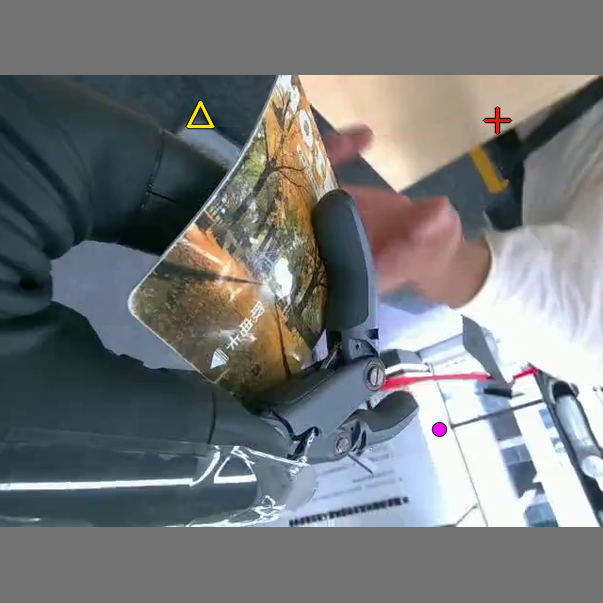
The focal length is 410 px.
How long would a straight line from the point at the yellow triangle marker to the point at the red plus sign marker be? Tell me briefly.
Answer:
Looks like 1.1m.
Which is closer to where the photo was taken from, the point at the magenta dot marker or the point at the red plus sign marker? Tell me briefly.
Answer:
The point at the red plus sign marker, it seems.
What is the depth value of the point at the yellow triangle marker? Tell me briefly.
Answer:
Roughly 1.4m.
